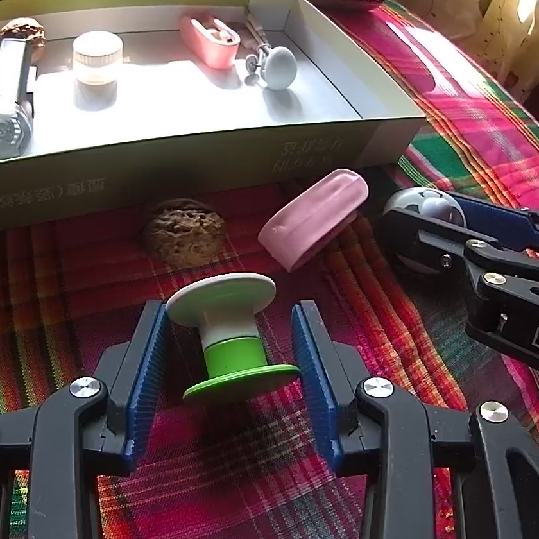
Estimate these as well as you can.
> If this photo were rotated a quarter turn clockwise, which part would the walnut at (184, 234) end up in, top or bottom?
top
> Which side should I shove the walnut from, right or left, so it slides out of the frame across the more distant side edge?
left
